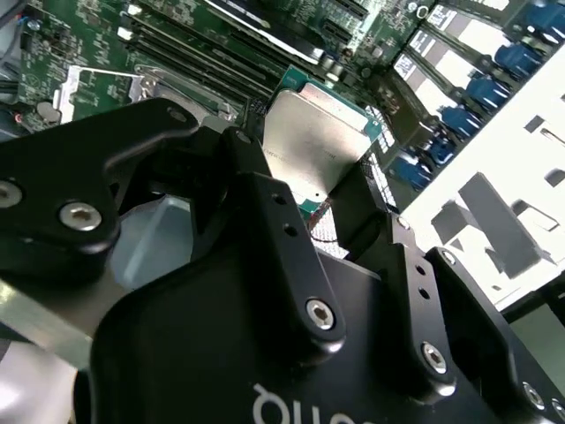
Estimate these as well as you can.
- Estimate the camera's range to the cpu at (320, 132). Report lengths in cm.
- About 14.4 cm.
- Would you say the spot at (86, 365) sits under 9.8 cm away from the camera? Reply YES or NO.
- YES.
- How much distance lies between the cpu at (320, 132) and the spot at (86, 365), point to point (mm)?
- About 114 mm.
